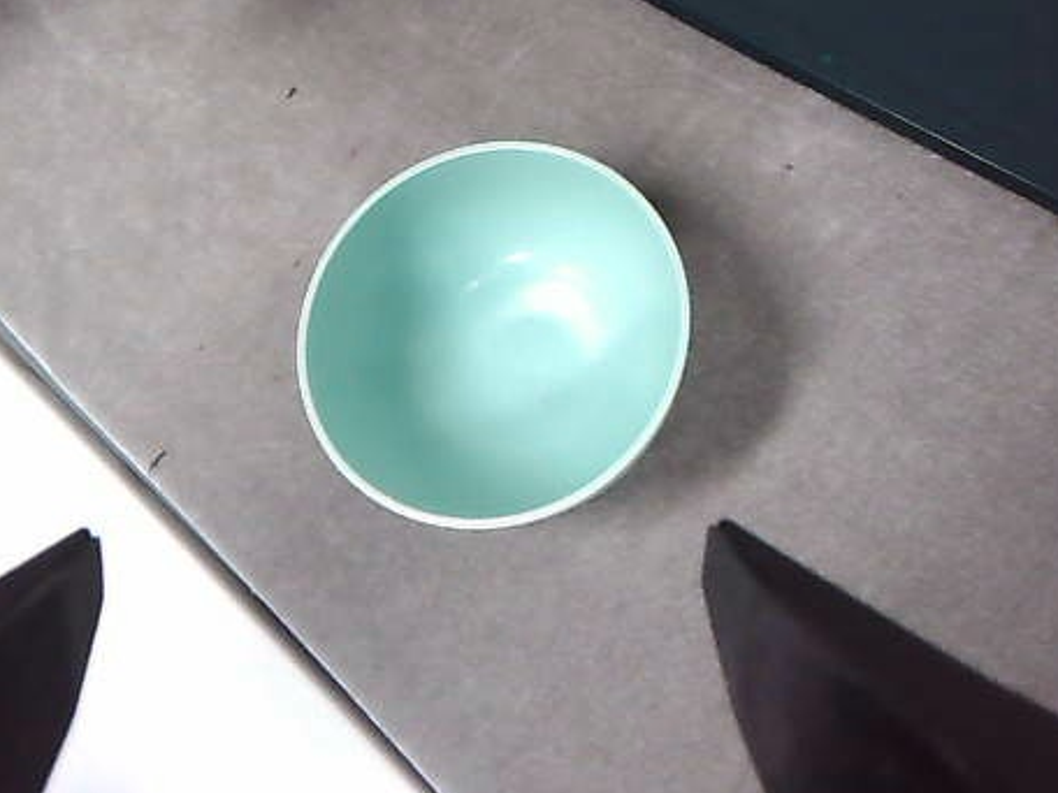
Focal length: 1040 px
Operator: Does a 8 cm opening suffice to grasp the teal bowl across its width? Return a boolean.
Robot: false
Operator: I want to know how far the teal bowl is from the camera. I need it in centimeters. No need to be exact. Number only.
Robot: 36
